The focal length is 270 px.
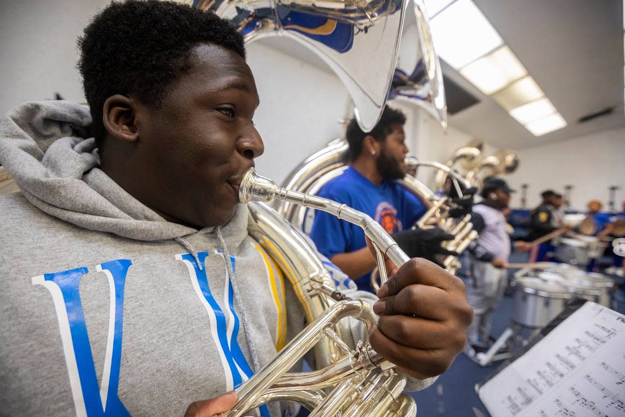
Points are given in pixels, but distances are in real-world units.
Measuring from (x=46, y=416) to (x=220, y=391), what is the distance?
184 millimetres

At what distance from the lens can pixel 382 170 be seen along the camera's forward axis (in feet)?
3.74

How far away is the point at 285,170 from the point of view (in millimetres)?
968

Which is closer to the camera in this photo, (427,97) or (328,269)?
(328,269)

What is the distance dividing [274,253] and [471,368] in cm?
168

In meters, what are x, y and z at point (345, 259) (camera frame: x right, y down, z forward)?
(0.11, 0.17, 0.88)

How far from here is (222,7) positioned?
24.6 inches

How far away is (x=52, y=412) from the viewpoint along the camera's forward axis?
11.4 inches

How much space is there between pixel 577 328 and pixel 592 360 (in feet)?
0.23

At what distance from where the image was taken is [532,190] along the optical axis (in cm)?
628

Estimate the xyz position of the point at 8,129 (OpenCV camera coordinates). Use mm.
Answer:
(-491, -128, 434)

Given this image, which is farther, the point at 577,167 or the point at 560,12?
the point at 577,167

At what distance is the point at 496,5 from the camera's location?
58.2 inches

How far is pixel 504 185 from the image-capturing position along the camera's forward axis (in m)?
2.45

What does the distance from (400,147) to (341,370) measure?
0.97 m

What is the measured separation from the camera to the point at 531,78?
264 centimetres

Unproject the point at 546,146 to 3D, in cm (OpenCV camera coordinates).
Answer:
(485, -129, 557)

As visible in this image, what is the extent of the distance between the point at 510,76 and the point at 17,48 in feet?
11.5

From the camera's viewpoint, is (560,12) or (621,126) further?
(621,126)

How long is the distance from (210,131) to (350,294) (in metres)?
0.40

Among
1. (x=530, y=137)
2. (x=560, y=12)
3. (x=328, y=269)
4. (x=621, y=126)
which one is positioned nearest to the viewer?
(x=328, y=269)

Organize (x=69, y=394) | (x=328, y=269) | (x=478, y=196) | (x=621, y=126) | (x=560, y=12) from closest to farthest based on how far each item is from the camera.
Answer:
1. (x=69, y=394)
2. (x=328, y=269)
3. (x=560, y=12)
4. (x=478, y=196)
5. (x=621, y=126)

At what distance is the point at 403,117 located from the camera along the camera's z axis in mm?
1207
